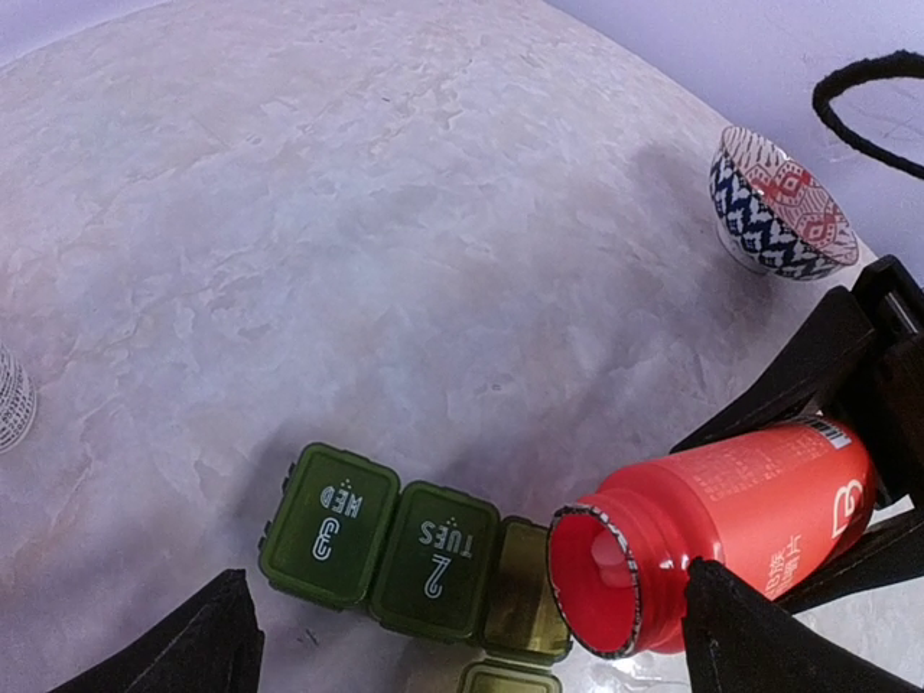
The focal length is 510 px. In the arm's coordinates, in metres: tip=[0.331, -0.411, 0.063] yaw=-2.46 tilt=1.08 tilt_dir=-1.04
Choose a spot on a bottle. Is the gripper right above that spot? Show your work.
Bottle: at (771, 501)
Where the gripper would land: (437, 611)
Error right in the image ≈ 0.070 m
Error up in the image ≈ 0.015 m
Image right, in the arm's axes = (cos(yaw), sin(yaw)) = (cos(-2.46), sin(-2.46)) = (-0.777, -0.630)
Image up, in the arm's axes = (-sin(yaw), cos(yaw)) = (0.630, -0.777)
Move = error right × image right + error up × image up = 0.070 × (-0.777, -0.630) + 0.015 × (0.630, -0.777) = (-0.045, -0.056) m
Goal = tip + move = (0.331, -0.411) + (-0.045, -0.056) = (0.286, -0.467) m
Length of the move = √((-0.045)² + (-0.056)²) = 0.072 m
Lined up (within 0.02 m)? 0.072 ≥ 0.02, so no
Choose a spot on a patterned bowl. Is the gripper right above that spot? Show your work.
Patterned bowl: at (784, 227)
Where the gripper would land: (437, 611)
Error right in the image ≈ 0.177 m
Error up in the image ≈ 0.167 m
Image right, in the arm's axes = (cos(yaw), sin(yaw)) = (cos(-2.46), sin(-2.46)) = (-0.777, -0.630)
Image up, in the arm's axes = (-sin(yaw), cos(yaw)) = (0.630, -0.777)
Move = error right × image right + error up × image up = 0.177 × (-0.777, -0.630) + 0.167 × (0.630, -0.777) = (-0.032, -0.241) m
Goal = tip + move = (0.331, -0.411) + (-0.032, -0.241) = (0.299, -0.652) m
Length of the move = √((-0.032)² + (-0.241)²) = 0.243 m
Lined up (within 0.02 m)? 0.243 ≥ 0.02, so no
